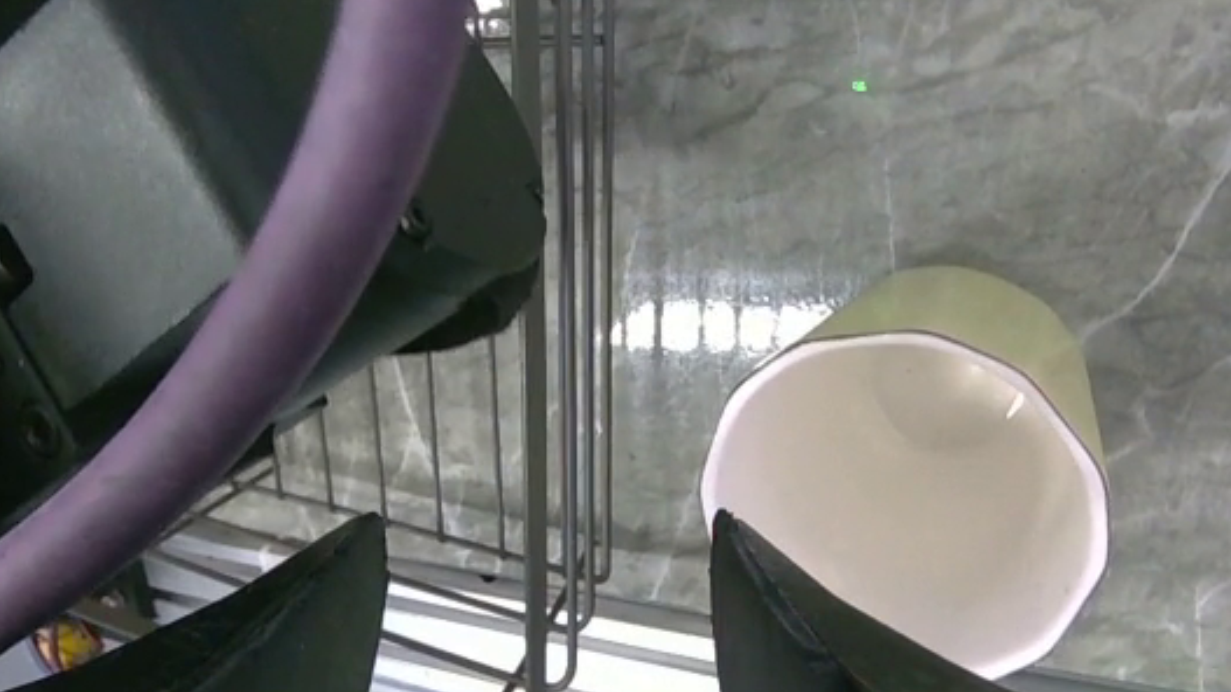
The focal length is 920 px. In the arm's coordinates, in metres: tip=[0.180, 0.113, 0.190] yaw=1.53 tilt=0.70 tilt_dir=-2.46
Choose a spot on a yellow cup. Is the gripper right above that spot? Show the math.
Yellow cup: pixel (933, 475)
Going straight down, the gripper lands at: (838, 300)
Gap right in the image ≈ 0.038 m
Gap up in the image ≈ -0.051 m
Image right, in the arm's axes = (cos(yaw), sin(yaw)) = (cos(1.53), sin(1.53)) = (0.041, 0.999)
Image up, in the arm's axes = (-sin(yaw), cos(yaw)) = (-0.999, 0.041)
Move = gap right × image right + gap up × image up = 0.038 × (0.041, 0.999) + (-0.051) × (-0.999, 0.041) = (0.053, 0.036) m
New position = tip + move = (0.180, 0.113) + (0.053, 0.036) = (0.233, 0.149) m
Length of the move = √(0.053² + 0.036²) = 0.064 m
Lined up (within 0.02 m)? 0.064 ≥ 0.02, so no
